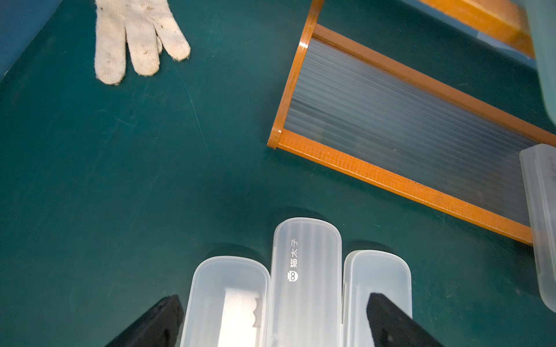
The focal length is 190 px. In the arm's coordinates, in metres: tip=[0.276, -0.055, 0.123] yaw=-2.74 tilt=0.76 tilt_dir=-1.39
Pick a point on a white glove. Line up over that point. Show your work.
White glove: at (140, 19)
Where the gripper would land: (254, 271)
Offset right in the picture: about -0.141 m
Offset up in the picture: about 0.264 m
Picture right, in the arm's axes = (cos(yaw), sin(yaw)) = (cos(-2.74), sin(-2.74)) = (-0.920, -0.391)
Picture up, in the arm's axes = (-sin(yaw), cos(yaw)) = (0.391, -0.920)
Move = offset right * picture right + offset up * picture up = -0.141 * (-0.920, -0.391) + 0.264 * (0.391, -0.920) = (0.233, -0.188) m
Goal = tip + move = (0.276, -0.055) + (0.233, -0.188) = (0.509, -0.243) m
Length of the move = sqrt(0.233^2 + (-0.188)^2) = 0.299 m
Lined up already (within 0.02 m)? 0.299 >= 0.02, so no
